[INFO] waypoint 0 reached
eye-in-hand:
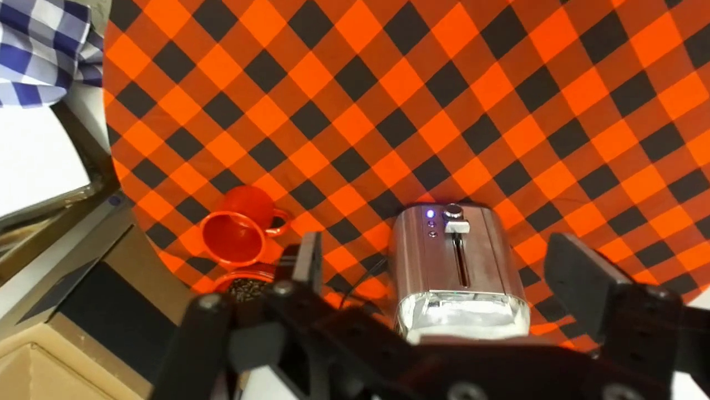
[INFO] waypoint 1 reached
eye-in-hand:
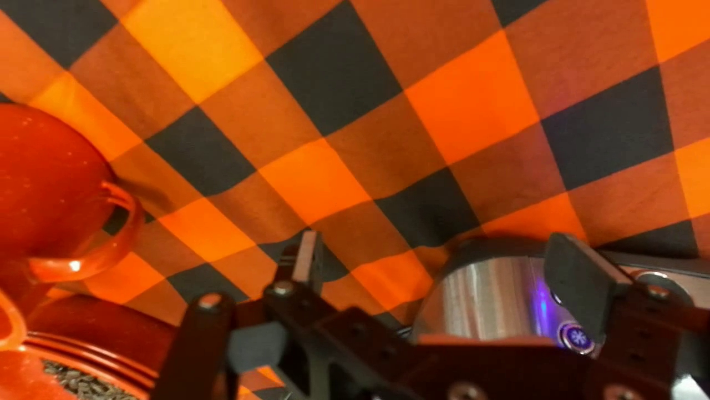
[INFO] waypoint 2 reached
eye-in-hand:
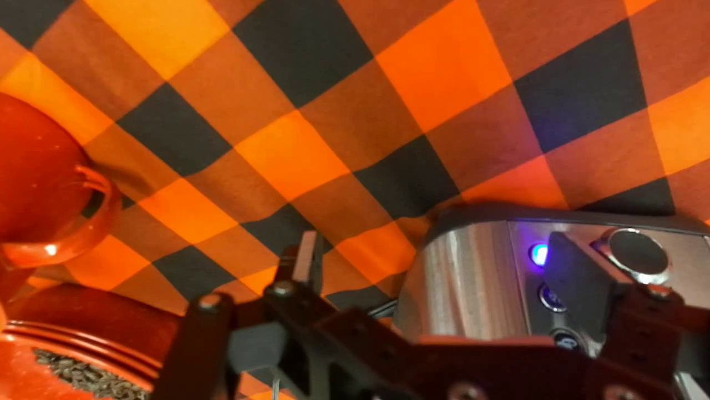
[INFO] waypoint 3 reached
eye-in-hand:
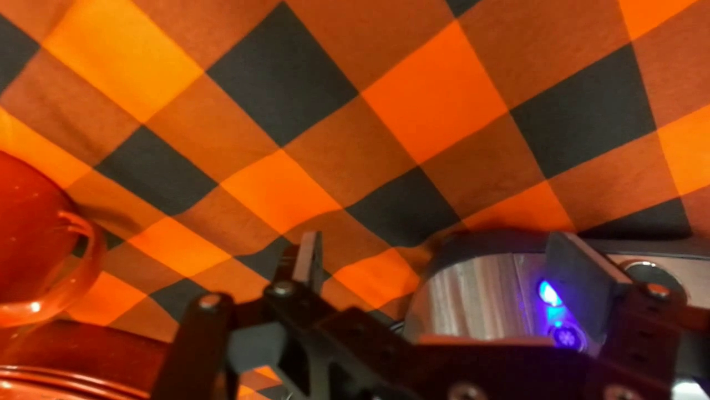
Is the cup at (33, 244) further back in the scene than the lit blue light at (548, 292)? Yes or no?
yes
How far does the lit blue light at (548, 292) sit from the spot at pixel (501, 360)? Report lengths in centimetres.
7.7 centimetres
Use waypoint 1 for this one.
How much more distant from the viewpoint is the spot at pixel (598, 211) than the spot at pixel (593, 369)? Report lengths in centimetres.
10.2 centimetres
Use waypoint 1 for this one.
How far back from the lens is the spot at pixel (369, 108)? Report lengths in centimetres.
16.6 centimetres
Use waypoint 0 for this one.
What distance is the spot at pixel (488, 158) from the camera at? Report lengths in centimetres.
53.0 centimetres
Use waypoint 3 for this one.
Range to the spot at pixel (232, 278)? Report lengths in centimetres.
23.6 centimetres
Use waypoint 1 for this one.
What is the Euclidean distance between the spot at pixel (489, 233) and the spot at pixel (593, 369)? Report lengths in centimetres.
12.3 centimetres
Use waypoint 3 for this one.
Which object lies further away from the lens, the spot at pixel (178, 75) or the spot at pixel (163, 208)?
the spot at pixel (163, 208)
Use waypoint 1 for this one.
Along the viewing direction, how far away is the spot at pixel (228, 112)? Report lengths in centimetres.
17.7 centimetres
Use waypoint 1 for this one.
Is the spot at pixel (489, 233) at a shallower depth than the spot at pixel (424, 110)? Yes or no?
no
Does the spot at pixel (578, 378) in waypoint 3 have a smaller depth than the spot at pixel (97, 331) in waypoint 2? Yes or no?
yes
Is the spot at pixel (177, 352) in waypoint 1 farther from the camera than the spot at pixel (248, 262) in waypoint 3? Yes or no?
no
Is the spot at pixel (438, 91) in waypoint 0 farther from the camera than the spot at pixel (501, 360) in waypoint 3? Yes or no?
yes
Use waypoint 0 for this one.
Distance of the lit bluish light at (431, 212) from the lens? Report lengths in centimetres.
53.4 centimetres
